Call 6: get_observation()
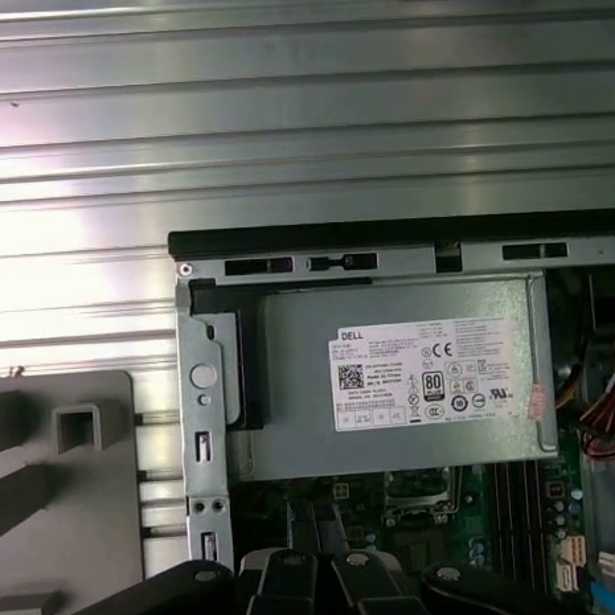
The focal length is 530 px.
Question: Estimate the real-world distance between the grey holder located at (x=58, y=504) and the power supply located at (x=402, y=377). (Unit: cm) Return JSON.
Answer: {"result_cm": 27.2}

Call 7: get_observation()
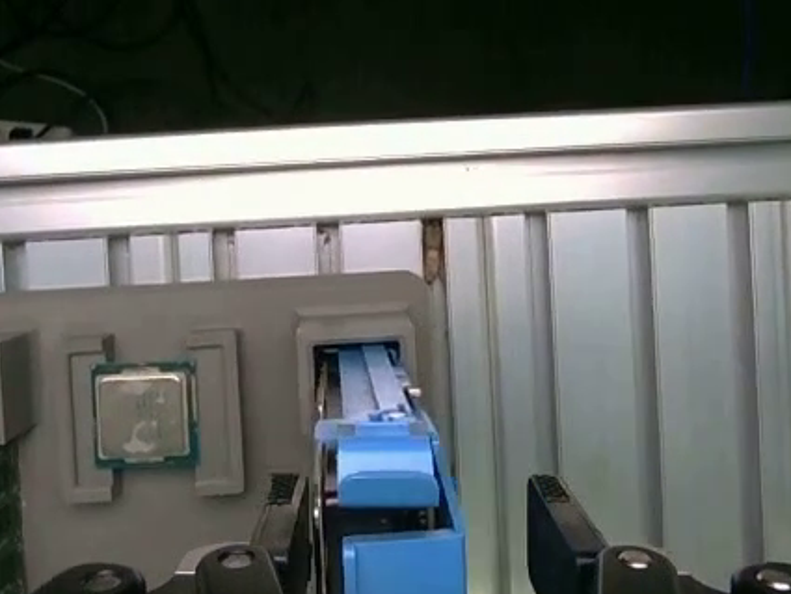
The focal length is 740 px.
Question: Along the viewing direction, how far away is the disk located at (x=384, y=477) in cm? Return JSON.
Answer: {"result_cm": 13.0}

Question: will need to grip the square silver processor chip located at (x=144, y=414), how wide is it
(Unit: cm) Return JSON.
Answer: {"result_cm": 3.6}

